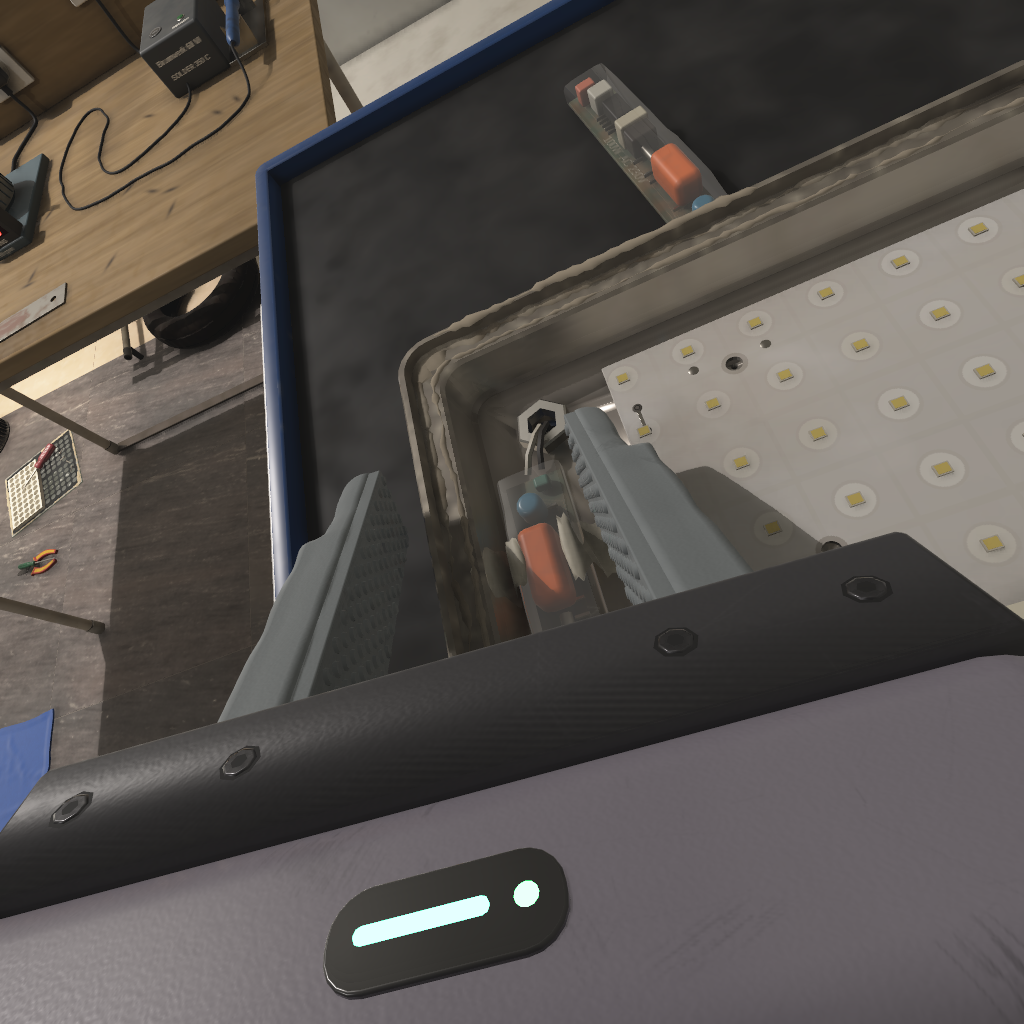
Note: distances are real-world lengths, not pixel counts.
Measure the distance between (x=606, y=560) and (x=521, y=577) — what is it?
0.083ft

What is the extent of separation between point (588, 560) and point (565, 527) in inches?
0.45

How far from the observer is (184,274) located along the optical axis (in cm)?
77.4

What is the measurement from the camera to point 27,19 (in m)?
1.010

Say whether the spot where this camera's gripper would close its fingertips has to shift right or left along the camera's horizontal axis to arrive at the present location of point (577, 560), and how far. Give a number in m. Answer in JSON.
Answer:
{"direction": "right", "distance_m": 0.026}

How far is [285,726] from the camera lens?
7.4 cm

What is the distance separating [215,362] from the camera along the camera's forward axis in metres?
1.910

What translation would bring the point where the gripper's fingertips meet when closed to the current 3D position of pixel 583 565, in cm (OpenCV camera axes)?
(2.8, 2.4, -1.5)

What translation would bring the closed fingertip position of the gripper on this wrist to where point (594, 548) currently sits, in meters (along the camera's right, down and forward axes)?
(0.032, 0.020, -0.003)

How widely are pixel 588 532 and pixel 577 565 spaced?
0.059ft

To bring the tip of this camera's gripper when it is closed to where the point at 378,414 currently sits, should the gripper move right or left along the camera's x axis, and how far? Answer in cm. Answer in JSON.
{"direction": "left", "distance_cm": 4.7}

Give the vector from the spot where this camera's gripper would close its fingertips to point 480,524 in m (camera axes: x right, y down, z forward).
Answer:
(-0.001, 0.014, 0.003)

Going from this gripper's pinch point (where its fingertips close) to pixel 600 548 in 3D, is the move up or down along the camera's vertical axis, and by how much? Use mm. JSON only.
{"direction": "down", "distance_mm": 20}

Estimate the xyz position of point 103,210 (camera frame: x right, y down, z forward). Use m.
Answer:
(-0.576, -0.425, 0.890)

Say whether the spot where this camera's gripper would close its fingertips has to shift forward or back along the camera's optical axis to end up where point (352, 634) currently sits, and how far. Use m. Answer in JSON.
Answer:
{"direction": "back", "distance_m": 0.065}

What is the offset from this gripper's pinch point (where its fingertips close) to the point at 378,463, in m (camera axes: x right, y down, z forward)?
(-0.044, -0.009, 0.064)

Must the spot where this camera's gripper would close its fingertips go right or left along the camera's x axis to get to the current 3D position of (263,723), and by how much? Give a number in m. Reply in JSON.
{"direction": "left", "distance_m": 0.022}

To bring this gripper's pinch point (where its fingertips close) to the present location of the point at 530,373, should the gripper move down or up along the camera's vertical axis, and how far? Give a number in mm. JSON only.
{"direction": "up", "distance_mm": 38}

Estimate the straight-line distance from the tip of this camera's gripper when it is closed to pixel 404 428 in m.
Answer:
0.079

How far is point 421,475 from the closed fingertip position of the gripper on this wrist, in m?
0.021
